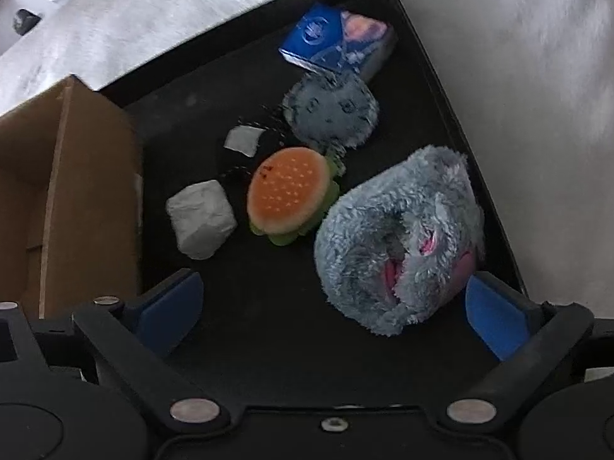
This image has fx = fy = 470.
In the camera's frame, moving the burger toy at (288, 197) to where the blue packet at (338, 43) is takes 3 centimeters to the right, 10 centimeters up and 5 centimeters forward.
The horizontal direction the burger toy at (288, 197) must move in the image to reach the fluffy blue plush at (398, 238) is right.
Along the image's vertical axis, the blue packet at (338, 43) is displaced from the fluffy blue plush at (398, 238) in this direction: up.
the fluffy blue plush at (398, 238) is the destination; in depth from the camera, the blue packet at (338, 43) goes closer
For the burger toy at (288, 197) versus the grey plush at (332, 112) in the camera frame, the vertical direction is down.
